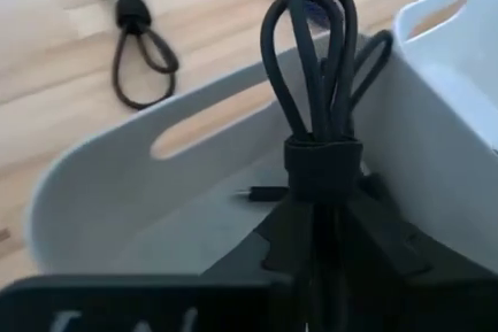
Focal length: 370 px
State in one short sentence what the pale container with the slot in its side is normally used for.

It is normally used for holding and storing small items.

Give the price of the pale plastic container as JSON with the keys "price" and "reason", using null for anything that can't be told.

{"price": null, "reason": "The price can't be told from the photo."}

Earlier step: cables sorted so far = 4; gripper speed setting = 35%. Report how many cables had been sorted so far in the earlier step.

4 cables

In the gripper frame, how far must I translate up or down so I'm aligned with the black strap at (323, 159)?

1.9 centimetres up relative to the gripper axis.

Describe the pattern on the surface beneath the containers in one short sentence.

It has a light wood-grain pattern with streaks of tan and beige.

